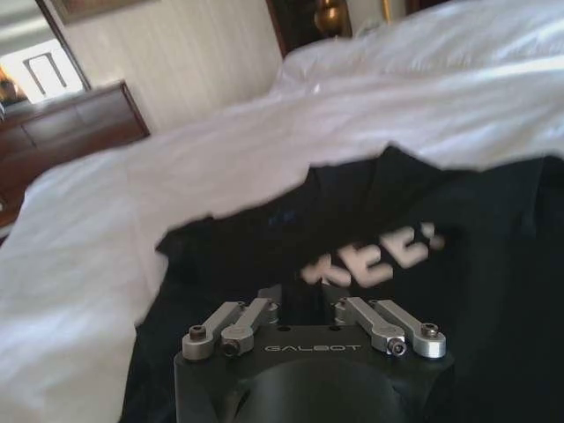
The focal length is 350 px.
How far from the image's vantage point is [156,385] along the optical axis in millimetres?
249

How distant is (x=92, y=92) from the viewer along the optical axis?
249.5 centimetres

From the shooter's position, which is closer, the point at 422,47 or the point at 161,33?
the point at 422,47

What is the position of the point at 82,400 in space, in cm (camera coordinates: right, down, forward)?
(-15.8, 14.4, 27.1)

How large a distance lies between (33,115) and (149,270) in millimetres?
2621

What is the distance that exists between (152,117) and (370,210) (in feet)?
10.329

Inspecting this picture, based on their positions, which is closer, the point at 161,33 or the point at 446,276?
the point at 446,276

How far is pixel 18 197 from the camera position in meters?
2.446

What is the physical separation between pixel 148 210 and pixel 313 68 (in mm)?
1011

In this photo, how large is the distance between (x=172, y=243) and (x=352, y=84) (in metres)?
0.824

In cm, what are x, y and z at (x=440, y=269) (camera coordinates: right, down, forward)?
(12.7, 4.3, 28.3)

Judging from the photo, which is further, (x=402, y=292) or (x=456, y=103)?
(x=456, y=103)

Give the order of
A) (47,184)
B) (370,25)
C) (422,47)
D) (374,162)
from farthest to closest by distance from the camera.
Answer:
1. (370,25)
2. (47,184)
3. (422,47)
4. (374,162)

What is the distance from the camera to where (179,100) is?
10.521 ft

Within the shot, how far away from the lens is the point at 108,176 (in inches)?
36.54

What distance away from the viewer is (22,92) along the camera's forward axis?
263.7 centimetres

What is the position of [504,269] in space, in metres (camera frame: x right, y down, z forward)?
(0.164, 0.039, 0.257)

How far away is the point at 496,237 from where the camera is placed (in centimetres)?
28.0

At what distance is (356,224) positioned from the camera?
38.9cm

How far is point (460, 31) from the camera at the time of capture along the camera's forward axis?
0.804 m

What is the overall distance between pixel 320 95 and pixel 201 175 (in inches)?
19.89

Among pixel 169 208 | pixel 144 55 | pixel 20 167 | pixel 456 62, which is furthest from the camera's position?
pixel 144 55

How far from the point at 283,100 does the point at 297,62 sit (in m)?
0.400
